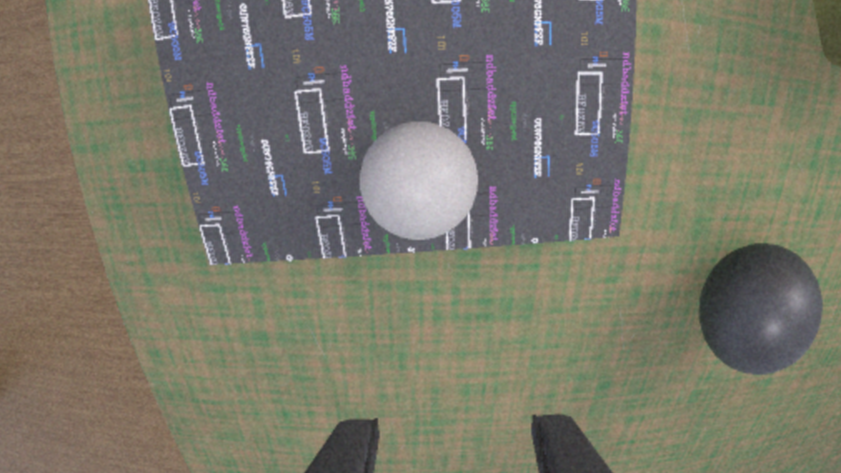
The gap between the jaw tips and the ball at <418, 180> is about 3 inches.
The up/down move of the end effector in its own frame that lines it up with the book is 3 inches up.
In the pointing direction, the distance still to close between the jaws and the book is 4 inches.
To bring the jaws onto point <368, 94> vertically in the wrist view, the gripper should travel 2 inches up.
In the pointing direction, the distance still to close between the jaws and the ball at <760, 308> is 4 inches.
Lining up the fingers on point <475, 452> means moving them 1 inch right and 7 inches down.
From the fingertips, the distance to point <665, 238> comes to 7 inches.
